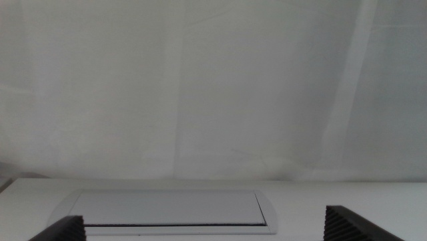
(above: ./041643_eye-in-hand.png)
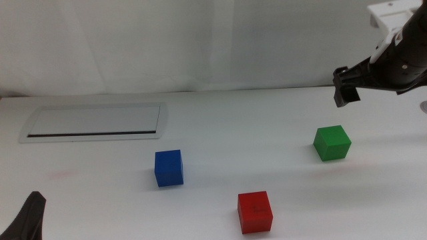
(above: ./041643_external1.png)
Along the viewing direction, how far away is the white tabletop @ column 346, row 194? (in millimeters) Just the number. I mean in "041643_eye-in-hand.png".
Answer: 534
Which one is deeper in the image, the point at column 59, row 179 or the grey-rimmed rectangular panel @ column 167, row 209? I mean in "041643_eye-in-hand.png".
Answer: point at column 59, row 179
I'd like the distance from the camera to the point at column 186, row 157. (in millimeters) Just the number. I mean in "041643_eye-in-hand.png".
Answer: 568
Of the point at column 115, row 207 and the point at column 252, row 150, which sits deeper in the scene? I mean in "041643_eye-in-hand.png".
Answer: point at column 252, row 150
